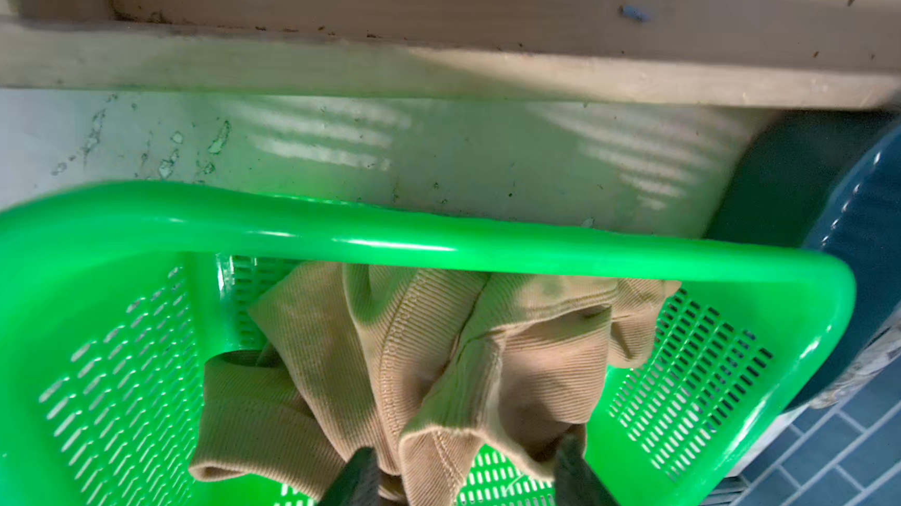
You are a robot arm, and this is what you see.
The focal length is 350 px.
The green basket at (73, 358) is located 12.7 centimeters from the end effector's fingertips.
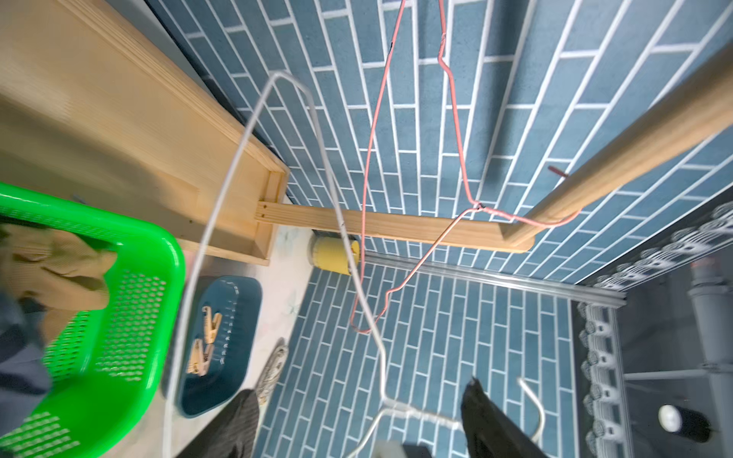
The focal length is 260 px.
The green basket at (105, 358) is located 44.5 centimeters from the end effector's fingertips.
